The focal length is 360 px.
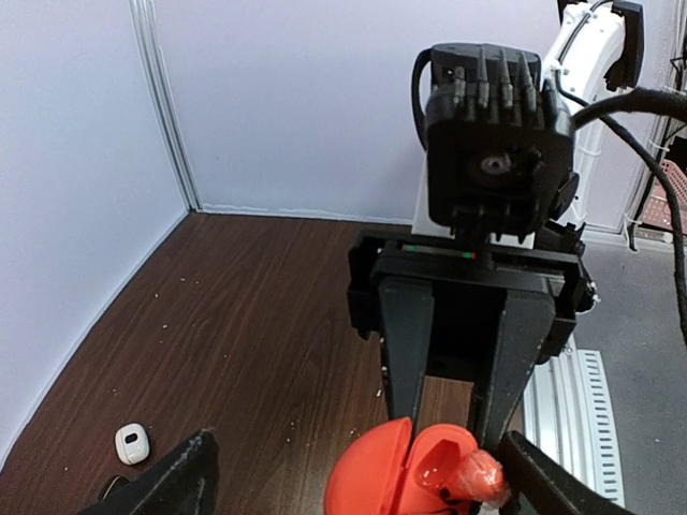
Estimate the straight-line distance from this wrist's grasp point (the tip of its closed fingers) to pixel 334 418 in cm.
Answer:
34.0

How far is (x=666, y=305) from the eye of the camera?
1.554 feet

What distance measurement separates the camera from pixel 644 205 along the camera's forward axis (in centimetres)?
55.8

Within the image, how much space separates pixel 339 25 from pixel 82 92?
1.580 feet

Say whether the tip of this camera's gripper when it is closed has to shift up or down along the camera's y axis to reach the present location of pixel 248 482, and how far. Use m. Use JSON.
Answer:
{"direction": "down", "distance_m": 0.188}

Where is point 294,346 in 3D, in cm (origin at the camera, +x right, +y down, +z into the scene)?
(-8.1, 10.9, 49.5)

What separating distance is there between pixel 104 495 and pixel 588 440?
23.05 inches

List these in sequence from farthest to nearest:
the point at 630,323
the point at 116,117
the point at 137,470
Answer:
the point at 116,117 > the point at 630,323 > the point at 137,470

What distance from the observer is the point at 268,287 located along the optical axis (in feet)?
1.93

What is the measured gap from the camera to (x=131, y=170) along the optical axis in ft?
2.10

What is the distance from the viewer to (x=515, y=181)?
0.271 feet

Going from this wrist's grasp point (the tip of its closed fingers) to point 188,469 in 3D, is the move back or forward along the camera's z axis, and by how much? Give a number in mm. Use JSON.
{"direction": "back", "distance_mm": 19}

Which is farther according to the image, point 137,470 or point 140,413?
point 140,413

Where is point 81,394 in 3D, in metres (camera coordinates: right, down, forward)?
(-0.424, 0.197, 0.432)

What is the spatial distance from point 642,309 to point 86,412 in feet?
2.96

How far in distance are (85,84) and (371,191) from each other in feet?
2.01

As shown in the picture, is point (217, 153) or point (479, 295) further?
point (217, 153)

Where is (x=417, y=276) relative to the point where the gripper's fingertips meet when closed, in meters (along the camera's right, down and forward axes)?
(0.022, -0.050, 0.038)

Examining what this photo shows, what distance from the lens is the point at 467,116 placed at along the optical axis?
6.9 centimetres

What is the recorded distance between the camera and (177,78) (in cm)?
64.6

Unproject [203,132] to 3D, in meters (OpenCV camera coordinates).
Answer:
(-0.335, -0.305, 0.725)

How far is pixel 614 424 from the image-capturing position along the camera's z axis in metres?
0.35

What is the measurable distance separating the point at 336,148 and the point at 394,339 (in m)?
0.63

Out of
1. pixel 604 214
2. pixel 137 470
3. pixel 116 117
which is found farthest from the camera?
pixel 604 214

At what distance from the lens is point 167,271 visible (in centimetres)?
64.0

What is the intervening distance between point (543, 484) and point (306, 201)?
76.1 cm

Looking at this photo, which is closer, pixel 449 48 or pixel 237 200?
pixel 449 48
